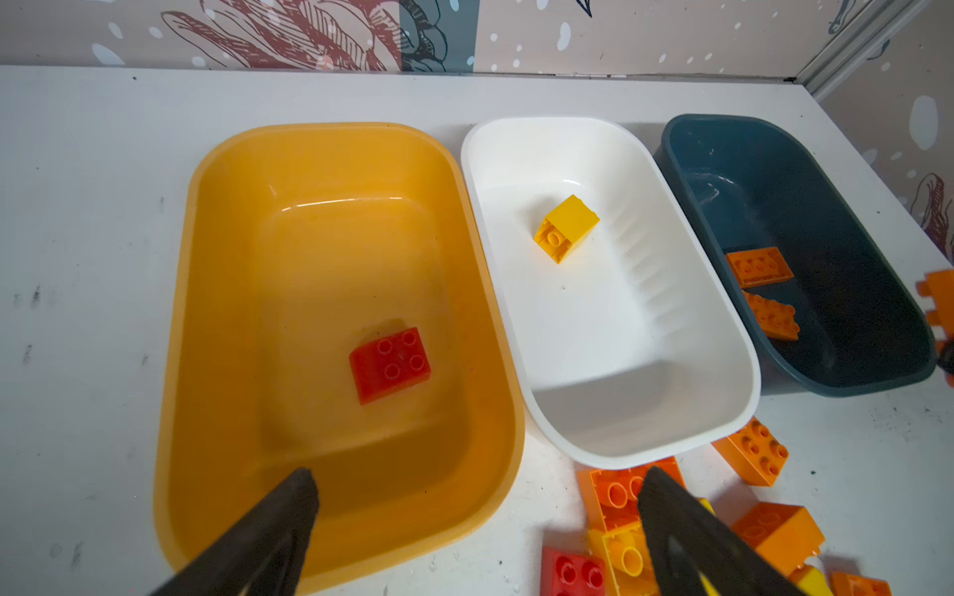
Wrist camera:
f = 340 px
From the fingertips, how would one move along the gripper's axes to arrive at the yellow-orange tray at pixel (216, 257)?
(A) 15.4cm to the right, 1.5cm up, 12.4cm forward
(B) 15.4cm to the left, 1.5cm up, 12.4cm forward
(B) 15.4cm to the left, 1.5cm up, 12.4cm forward
